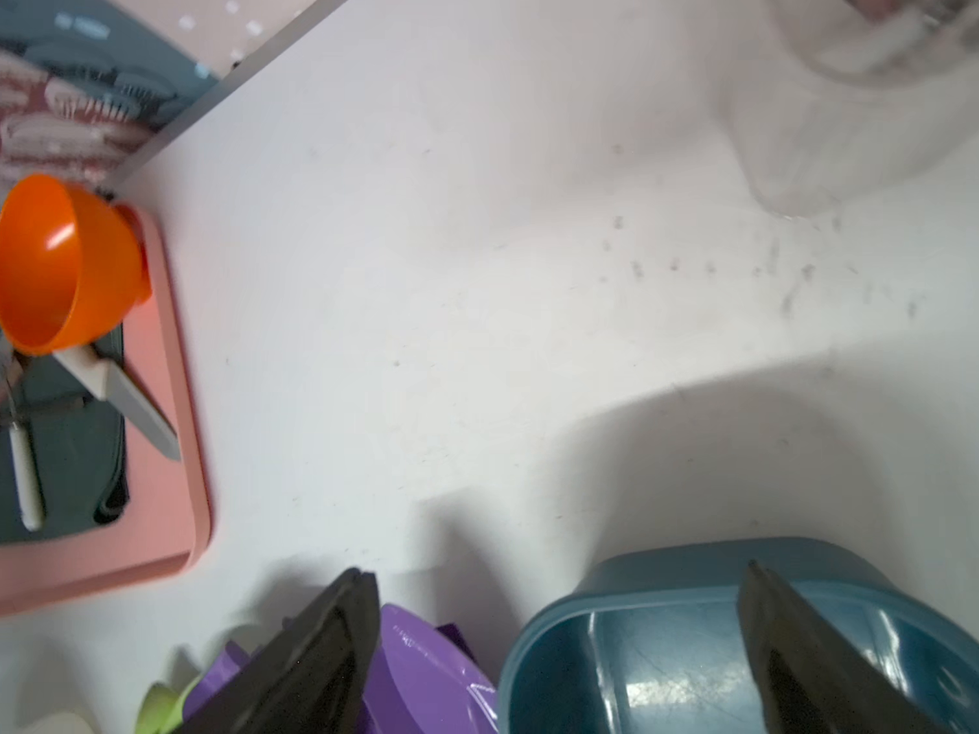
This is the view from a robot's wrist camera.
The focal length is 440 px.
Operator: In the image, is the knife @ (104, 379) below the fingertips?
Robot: No
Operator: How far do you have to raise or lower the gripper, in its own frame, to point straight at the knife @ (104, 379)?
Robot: 8.6cm down
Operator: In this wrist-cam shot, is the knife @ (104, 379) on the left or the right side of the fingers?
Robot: Left
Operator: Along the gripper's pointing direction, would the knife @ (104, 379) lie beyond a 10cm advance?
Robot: Yes
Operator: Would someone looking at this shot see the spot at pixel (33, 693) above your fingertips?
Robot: No
